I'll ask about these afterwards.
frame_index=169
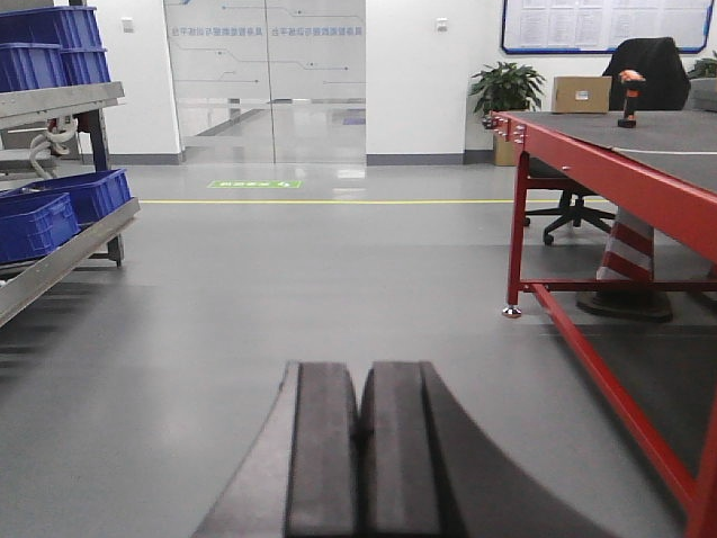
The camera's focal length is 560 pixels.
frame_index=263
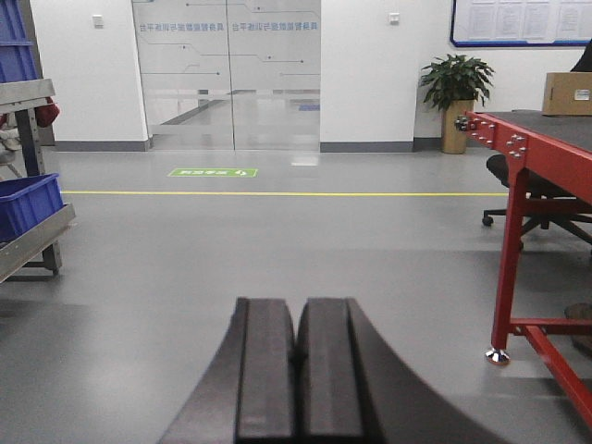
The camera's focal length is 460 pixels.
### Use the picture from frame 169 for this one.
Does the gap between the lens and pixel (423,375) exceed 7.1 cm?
Yes

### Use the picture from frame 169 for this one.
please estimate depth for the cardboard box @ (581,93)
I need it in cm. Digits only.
238

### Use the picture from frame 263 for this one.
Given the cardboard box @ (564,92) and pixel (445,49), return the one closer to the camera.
cardboard box @ (564,92)

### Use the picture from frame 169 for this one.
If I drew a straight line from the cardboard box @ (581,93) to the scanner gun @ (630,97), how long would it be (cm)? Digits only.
45

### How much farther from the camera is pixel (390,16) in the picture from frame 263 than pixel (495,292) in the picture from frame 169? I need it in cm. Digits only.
187

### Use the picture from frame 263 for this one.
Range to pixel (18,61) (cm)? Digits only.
174

